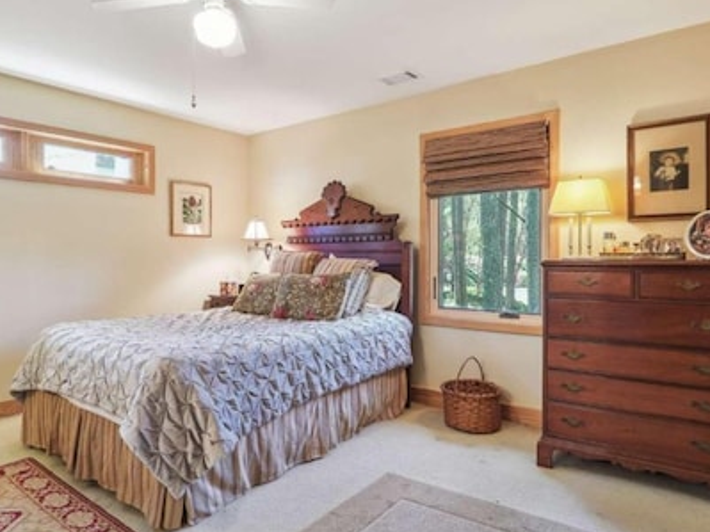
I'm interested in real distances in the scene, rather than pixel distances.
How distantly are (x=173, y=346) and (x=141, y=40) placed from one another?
1.99 metres

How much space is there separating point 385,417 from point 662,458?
178 centimetres

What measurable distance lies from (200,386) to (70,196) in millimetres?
2662

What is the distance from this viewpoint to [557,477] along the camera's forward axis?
8.53 feet

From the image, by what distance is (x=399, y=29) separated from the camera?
289 cm

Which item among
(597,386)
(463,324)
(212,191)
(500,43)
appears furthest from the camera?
(212,191)

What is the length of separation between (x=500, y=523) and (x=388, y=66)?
293 centimetres

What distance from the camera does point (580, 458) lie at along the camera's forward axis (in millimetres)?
2807

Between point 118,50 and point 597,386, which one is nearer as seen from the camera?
point 597,386

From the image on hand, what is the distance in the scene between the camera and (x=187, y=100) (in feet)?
13.8

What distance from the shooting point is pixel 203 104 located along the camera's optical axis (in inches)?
168

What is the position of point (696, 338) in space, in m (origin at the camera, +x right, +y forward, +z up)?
(1.66, 2.32, -0.35)

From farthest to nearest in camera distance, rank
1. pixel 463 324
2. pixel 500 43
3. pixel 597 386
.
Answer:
1. pixel 463 324
2. pixel 500 43
3. pixel 597 386

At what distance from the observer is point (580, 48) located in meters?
3.16

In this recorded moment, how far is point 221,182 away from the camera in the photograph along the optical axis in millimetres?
5084

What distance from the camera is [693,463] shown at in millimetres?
2330

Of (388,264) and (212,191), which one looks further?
(212,191)

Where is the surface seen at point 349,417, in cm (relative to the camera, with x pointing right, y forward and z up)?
(-3, 318, -101)

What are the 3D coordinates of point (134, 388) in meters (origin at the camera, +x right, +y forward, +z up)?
(-1.00, 2.17, -0.56)

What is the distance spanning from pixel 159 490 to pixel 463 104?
3.29 m

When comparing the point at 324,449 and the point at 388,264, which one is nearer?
the point at 324,449

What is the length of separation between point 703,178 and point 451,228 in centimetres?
170

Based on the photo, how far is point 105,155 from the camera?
13.8 feet
